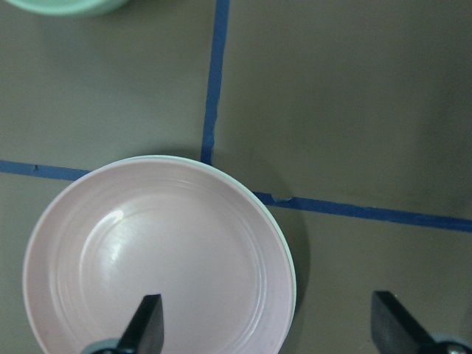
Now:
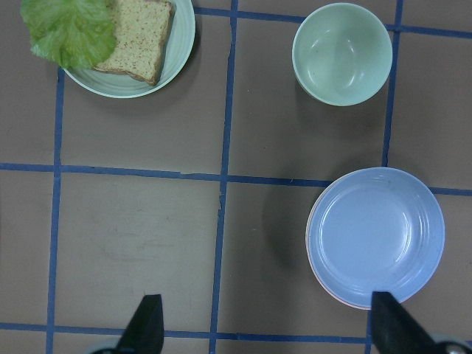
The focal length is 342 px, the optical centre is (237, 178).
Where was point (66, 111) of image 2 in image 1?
out of view
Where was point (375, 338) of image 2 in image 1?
on the gripper
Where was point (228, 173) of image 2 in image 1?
hidden
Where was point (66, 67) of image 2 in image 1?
out of view
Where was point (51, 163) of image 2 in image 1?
out of view
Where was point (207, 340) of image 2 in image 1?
out of view
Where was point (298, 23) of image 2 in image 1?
out of view
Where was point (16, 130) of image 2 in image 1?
out of view
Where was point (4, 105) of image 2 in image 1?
out of view
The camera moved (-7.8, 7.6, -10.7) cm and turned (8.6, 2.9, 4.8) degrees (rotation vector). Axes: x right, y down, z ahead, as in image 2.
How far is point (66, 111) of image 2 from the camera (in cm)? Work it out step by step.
Same point in image 1: out of view, so can't triangulate
Estimated depth ~ 49.4 cm
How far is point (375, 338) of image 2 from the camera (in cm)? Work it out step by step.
Same point in image 1: it moves with the camera, so can't triangulate
Estimated depth ~ 14.2 cm
